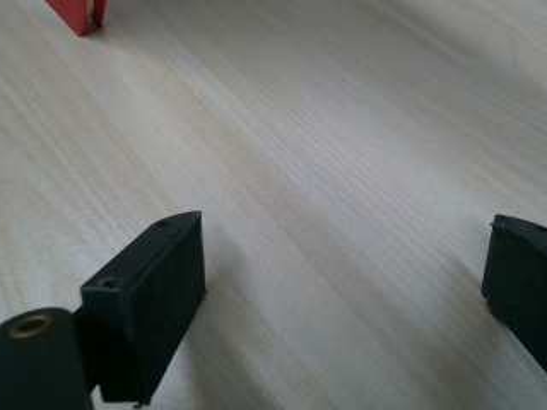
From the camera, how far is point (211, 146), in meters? About 0.129 meters.
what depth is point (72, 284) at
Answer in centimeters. Maybe 11.0 centimeters.
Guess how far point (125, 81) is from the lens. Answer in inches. Close to 5.8 inches.
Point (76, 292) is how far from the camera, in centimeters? That's 10.8 centimeters.
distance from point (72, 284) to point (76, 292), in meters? Best guess: 0.003 meters.
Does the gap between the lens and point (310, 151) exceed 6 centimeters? Yes.
